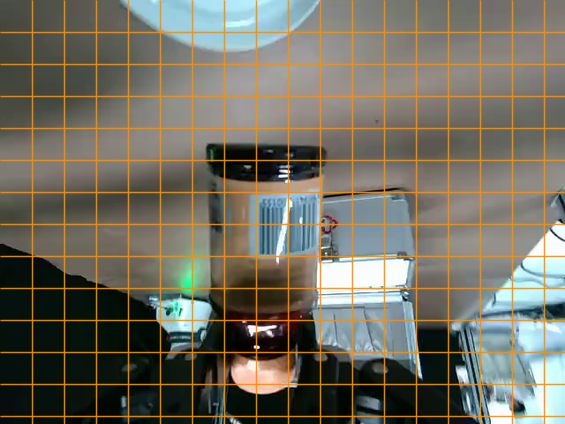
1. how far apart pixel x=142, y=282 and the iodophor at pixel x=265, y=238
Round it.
roughly 41 in
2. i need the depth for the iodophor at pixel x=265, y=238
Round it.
roughly 4 in
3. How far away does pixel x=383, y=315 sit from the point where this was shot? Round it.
roughly 25 in
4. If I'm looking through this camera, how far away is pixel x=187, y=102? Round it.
roughly 15 in
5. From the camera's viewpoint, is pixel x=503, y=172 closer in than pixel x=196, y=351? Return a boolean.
false
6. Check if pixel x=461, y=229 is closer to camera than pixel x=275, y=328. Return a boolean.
false
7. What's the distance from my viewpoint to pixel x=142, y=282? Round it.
roughly 41 in
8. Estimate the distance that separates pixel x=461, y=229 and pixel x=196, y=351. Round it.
roughly 26 in
